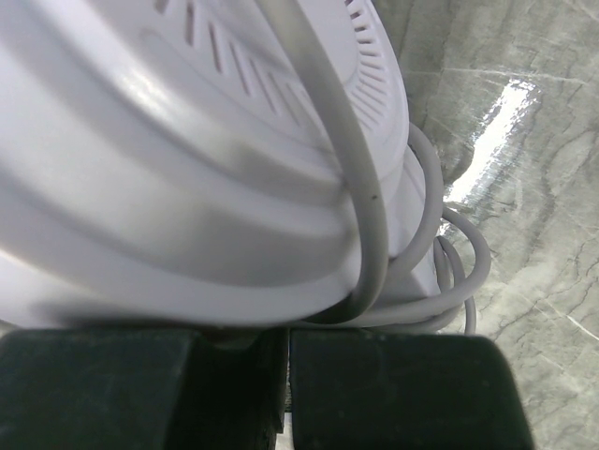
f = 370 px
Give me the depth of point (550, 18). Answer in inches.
I'd say 3 inches.
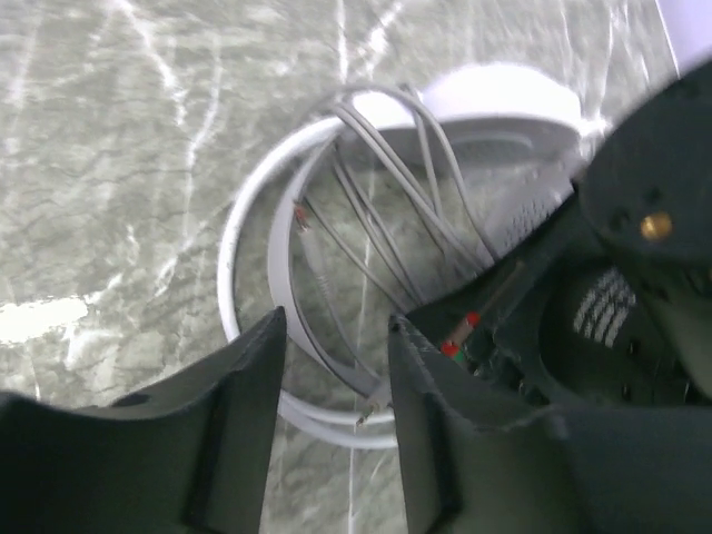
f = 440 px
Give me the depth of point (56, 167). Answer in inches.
I'd say 8 inches.
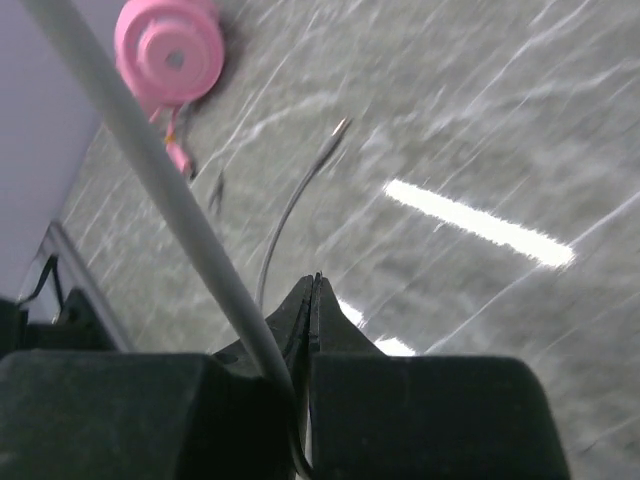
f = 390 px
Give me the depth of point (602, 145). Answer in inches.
I'd say 8 inches.
